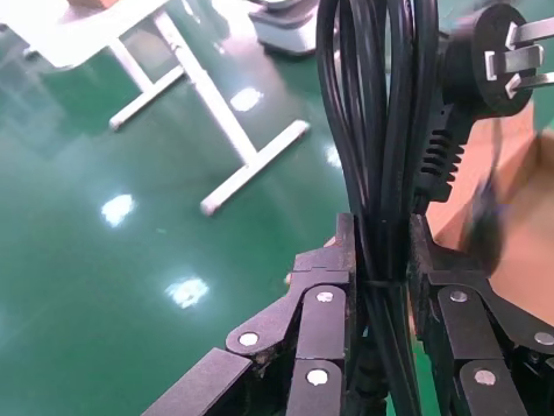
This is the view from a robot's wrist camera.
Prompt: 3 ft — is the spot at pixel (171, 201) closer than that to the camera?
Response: no

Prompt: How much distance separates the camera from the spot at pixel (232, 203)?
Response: 5.4 ft

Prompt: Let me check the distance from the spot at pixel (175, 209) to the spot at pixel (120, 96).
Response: 2.8 ft

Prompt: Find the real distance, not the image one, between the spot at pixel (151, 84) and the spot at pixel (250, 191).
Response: 3.0 ft

